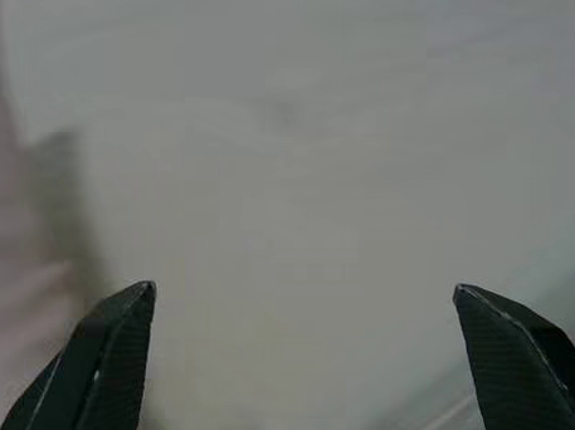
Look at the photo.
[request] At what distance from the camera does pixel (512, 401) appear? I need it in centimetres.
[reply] approximately 9.0 centimetres
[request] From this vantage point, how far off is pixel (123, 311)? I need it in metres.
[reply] approximately 0.092 metres
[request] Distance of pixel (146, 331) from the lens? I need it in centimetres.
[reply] approximately 10.4 centimetres
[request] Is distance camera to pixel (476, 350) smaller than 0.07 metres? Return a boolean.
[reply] false
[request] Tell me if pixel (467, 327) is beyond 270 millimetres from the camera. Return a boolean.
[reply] false
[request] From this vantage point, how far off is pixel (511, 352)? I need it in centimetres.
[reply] approximately 9.1 centimetres
